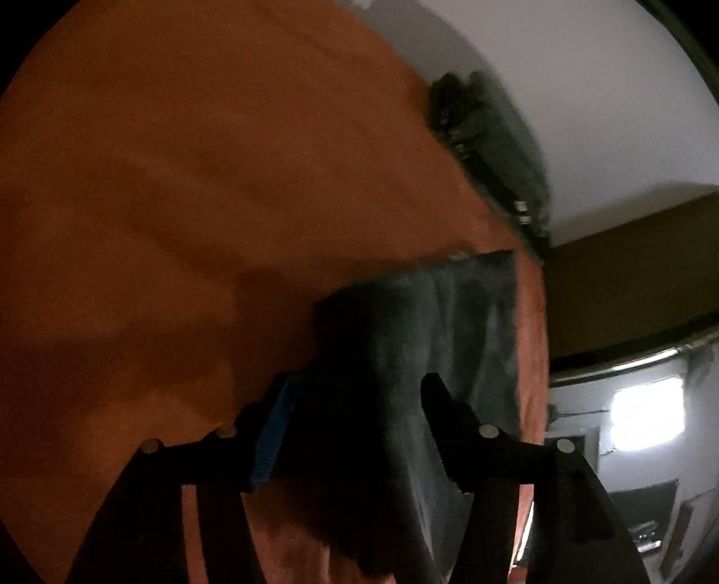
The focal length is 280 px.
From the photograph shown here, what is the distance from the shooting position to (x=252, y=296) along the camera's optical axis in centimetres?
15.0

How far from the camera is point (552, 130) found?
2.052ft

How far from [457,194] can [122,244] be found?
39.7 cm

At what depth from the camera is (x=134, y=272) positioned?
10.5cm

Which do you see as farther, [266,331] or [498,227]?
[498,227]

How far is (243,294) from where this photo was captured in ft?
0.48

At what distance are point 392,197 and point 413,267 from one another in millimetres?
72

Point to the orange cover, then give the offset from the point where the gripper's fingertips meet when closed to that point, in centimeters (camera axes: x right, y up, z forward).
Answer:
(180, 180), offset (-10.2, 10.6, -0.5)

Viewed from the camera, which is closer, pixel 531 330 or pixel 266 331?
pixel 266 331

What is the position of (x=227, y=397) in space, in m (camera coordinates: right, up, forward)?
(-0.069, -0.050, 0.130)

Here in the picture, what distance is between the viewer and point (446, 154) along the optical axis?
37.9cm

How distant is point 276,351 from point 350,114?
9.49 inches

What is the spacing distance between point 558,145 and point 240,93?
3.376 feet

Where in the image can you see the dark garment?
[418,337]

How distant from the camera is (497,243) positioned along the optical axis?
0.45 m

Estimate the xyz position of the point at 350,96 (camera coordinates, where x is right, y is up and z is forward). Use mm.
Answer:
(-7, 231, 245)

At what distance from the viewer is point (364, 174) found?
0.769 feet

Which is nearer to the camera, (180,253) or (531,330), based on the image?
(180,253)

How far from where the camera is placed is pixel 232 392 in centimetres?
13.2
